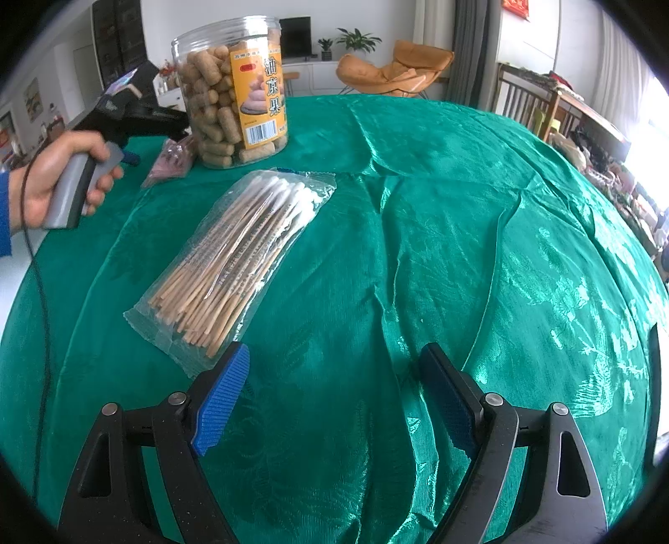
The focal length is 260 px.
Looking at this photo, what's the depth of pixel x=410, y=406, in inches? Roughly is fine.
4 inches
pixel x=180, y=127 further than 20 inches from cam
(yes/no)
no
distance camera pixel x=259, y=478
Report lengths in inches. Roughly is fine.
3 inches
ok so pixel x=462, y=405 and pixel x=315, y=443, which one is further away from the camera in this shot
pixel x=315, y=443
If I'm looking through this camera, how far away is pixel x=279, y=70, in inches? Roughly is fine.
7 inches
